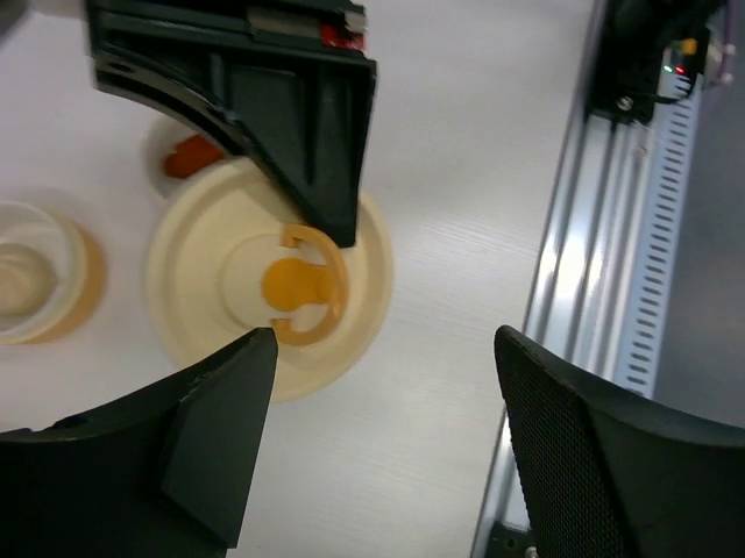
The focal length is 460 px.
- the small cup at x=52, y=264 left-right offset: Left 277 mm
